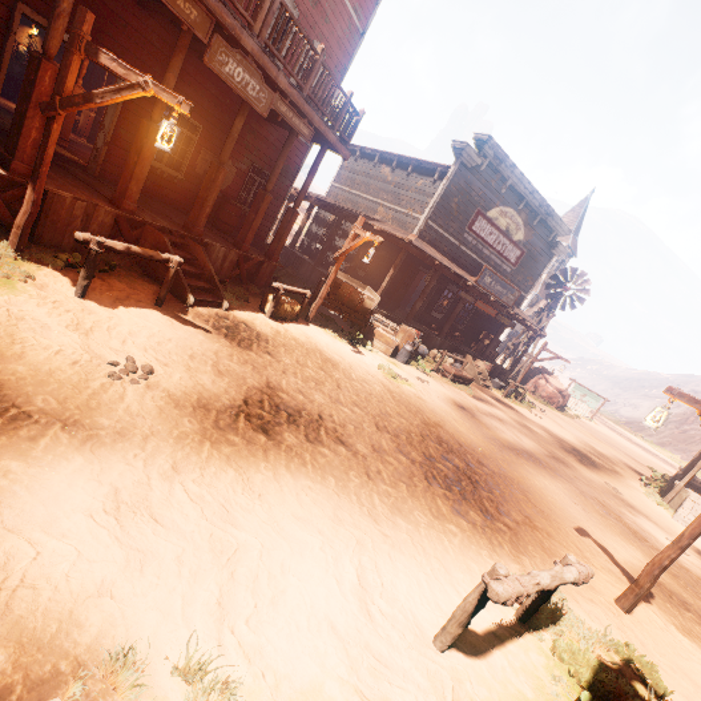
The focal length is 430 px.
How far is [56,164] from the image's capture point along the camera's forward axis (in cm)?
889

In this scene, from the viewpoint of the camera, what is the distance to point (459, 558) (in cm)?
506

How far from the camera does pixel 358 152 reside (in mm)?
22985

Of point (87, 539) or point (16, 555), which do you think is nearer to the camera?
point (16, 555)

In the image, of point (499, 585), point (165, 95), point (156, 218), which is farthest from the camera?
point (156, 218)

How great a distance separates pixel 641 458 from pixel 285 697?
117 ft

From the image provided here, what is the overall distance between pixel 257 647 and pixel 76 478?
182 cm

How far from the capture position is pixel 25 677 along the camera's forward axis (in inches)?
72.9

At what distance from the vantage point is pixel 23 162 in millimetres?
6310

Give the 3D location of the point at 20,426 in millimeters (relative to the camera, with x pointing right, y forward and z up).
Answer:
(-2673, 3243, -617)

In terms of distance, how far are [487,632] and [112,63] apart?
798 centimetres

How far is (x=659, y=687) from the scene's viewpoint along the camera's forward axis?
15.5 ft

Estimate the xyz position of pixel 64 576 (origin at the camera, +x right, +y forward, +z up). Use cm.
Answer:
(-171, 236, -135)

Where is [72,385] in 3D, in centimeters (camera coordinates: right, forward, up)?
(-279, 407, -35)

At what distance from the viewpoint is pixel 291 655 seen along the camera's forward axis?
2732mm

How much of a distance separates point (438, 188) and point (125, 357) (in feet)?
53.4

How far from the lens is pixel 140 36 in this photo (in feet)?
31.2

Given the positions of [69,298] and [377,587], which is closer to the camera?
[377,587]

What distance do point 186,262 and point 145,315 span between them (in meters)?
3.30

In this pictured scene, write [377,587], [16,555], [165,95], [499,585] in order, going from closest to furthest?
[16,555], [499,585], [377,587], [165,95]

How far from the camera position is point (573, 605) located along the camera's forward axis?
5.51 metres

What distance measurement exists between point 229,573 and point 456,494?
4663 millimetres

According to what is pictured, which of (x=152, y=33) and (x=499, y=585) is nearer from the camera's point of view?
(x=499, y=585)
